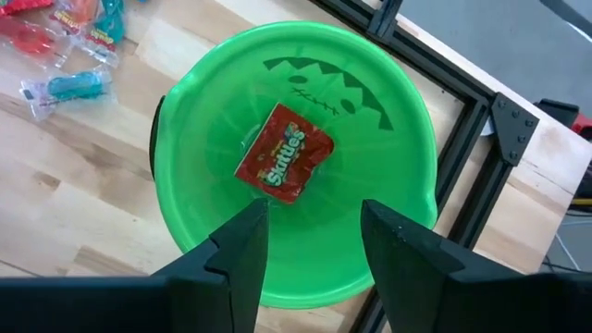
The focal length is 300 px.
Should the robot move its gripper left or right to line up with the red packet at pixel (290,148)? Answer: Left
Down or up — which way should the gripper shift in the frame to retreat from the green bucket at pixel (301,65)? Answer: Down
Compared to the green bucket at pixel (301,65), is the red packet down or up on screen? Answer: Down
